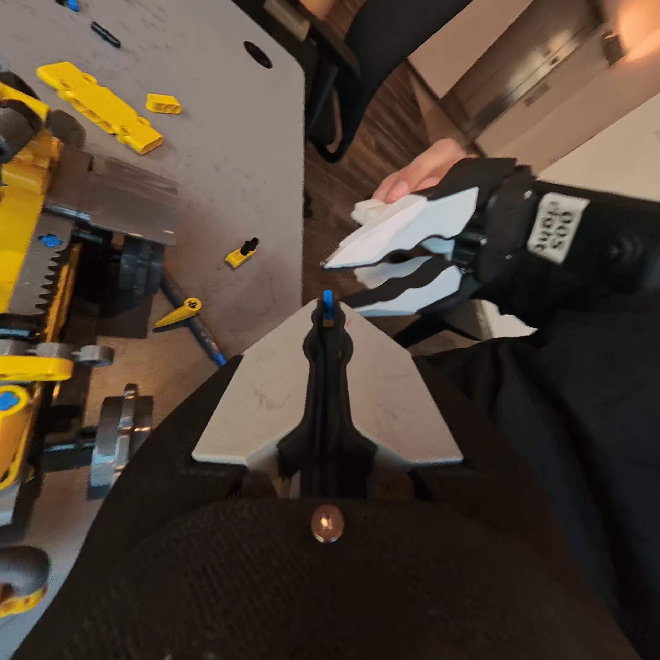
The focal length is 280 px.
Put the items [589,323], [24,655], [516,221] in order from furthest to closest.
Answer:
[589,323] → [516,221] → [24,655]

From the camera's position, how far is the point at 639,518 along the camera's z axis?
0.178 m

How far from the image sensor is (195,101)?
22.9 centimetres

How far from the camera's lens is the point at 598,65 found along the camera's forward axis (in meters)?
3.507

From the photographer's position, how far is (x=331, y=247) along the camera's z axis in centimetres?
141.7

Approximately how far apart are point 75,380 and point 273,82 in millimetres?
380

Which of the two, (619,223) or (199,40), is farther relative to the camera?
(199,40)

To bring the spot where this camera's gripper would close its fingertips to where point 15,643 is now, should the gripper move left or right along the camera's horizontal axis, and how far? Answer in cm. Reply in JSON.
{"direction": "left", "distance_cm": 9.7}

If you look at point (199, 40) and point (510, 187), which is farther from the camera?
point (199, 40)

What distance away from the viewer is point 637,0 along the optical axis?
3234mm

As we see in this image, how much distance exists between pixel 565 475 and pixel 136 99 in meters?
0.410

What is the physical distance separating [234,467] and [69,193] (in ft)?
0.347

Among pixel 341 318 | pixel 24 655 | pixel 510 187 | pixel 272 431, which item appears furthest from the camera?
pixel 510 187

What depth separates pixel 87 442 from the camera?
0.317ft

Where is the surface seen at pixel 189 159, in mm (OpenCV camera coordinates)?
(-102, -124, 201)

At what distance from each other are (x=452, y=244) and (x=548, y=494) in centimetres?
19.5

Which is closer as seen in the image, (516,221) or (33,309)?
(33,309)

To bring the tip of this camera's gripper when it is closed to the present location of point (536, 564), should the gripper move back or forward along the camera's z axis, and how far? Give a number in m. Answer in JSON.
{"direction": "back", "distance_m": 0.104}

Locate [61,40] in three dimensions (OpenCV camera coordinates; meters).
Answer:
(-0.170, -0.183, 0.175)

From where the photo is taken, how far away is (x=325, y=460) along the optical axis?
0.280 metres

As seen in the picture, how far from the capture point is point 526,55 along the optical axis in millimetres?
3985

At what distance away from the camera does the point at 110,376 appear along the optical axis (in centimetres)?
12.5

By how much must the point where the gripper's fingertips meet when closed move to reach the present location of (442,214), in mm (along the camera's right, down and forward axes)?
(63, -50, 3)

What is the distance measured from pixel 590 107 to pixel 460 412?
17.249 ft

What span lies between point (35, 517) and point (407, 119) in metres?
4.320

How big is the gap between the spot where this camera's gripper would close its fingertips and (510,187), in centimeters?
13.3

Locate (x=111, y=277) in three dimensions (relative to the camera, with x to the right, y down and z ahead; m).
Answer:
(-0.110, -0.026, 0.139)
